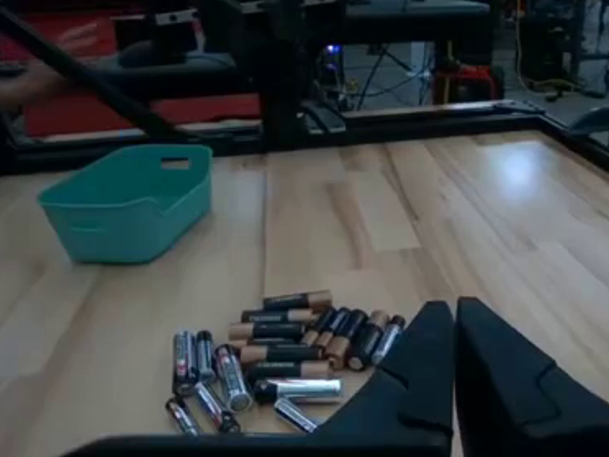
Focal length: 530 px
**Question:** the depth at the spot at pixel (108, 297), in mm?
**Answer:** It's 438 mm away.

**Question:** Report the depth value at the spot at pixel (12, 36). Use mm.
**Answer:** It's about 668 mm away.

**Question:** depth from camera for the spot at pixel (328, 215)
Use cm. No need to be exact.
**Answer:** Somewhere near 53 cm.

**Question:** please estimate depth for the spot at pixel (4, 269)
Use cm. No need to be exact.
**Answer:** Somewhere near 50 cm.

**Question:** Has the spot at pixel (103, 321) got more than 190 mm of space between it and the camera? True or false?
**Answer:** true

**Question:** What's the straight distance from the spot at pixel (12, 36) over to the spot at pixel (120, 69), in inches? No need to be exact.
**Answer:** Looks like 14 in.

